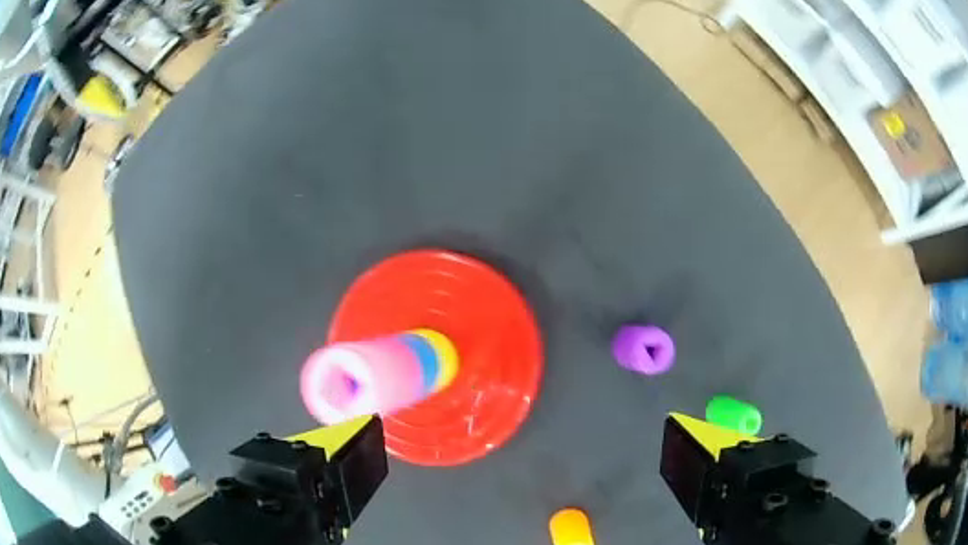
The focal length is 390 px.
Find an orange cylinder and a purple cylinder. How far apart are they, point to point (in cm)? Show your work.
Orange cylinder: at (569, 525), depth: about 26.4 cm
Purple cylinder: at (642, 347), depth: about 25.3 cm
Offset in the image plane: about 15.5 cm
Depth offset = 26.4 - 25.3 = 1.1 cm
Straight-line distance = sqrt(offset in the image plane^2 + depth offset^2) = sqrt(15.5^2 + 1.1^2) = 15.5 cm
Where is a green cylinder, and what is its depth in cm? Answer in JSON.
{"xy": [728, 411], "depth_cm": 27.2}
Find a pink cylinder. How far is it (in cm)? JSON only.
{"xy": [358, 378], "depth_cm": 14.0}
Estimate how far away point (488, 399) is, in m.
0.28
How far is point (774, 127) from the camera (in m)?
1.09
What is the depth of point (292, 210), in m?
0.31
